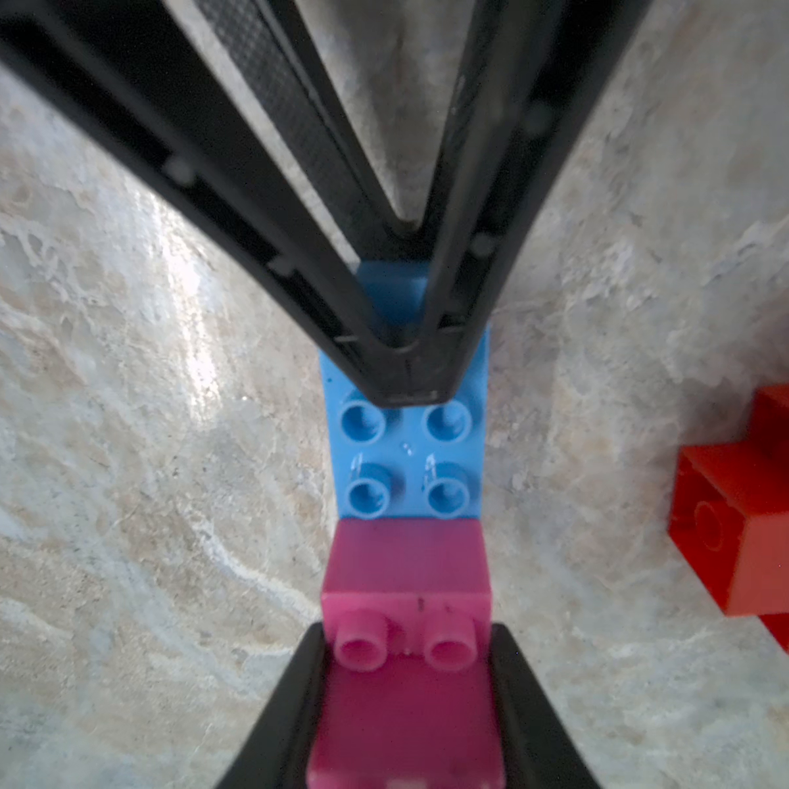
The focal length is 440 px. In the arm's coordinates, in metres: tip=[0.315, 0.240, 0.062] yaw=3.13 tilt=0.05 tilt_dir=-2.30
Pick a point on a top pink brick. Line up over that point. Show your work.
Top pink brick: at (406, 724)
Going straight down, the gripper lands at: (416, 494)
Error right in the image ~ -0.003 m
Error up in the image ~ 0.006 m, ignoring height (the point only appears below the landing spot because of the viewpoint)
Image right, in the arm's axes = (cos(yaw), sin(yaw)) = (cos(3.13), sin(3.13)) = (-1.000, 0.012)
Image up, in the arm's axes = (-sin(yaw), cos(yaw)) = (-0.012, -1.000)
Move = error right * image right + error up * image up = -0.003 * (-1.000, 0.012) + 0.006 * (-0.012, -1.000) = (0.003, -0.006) m
New position = tip + move = (0.315, 0.240) + (0.003, -0.006) = (0.318, 0.234) m
Distance to move = sqrt(0.003**2 + (-0.006)**2) = 0.007 m
Lined up to begin with (within 0.02 m)? 0.007 < 0.02, so yes
